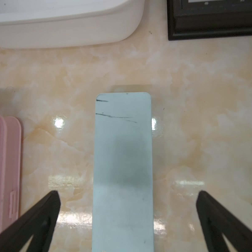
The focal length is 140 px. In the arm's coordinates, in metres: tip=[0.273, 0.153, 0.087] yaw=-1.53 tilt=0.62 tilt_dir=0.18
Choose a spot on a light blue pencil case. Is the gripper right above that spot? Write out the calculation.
Light blue pencil case: pixel (123, 152)
Going straight down, the gripper lands at: (134, 180)
Offset right in the image ≈ -0.013 m
Offset up in the image ≈ 0.027 m
Image right, in the arm's axes = (cos(yaw), sin(yaw)) = (cos(-1.53), sin(-1.53)) = (0.041, -0.999)
Image up, in the arm's axes = (-sin(yaw), cos(yaw)) = (0.999, 0.041)
Move = offset right × image right + offset up × image up = -0.013 × (0.041, -0.999) + 0.027 × (0.999, 0.041) = (0.026, 0.014) m
Goal = tip + move = (0.273, 0.153) + (0.026, 0.014) = (0.299, 0.167) m
Length of the move = √(0.026² + 0.014²) = 0.030 m
Lined up (within 0.02 m)? 0.030 ≥ 0.02, so no
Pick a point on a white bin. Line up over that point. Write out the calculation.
White bin: pixel (41, 32)
Going straight down, the gripper lands at: (134, 180)
Offset right in the image ≈ -0.104 m
Offset up in the image ≈ 0.149 m
Image right, in the arm's axes = (cos(yaw), sin(yaw)) = (cos(-1.53), sin(-1.53)) = (0.041, -0.999)
Image up, in the arm's axes = (-sin(yaw), cos(yaw)) = (0.999, 0.041)
Move = offset right × image right + offset up × image up = -0.104 × (0.041, -0.999) + 0.149 × (0.999, 0.041) = (0.145, 0.110) m
Goal = tip + move = (0.273, 0.153) + (0.145, 0.110) = (0.418, 0.263) m
Length of the move = √(0.145² + 0.110²) = 0.182 m
Lined up before the move (within 0.02 m)? 0.182 ≥ 0.02, so no
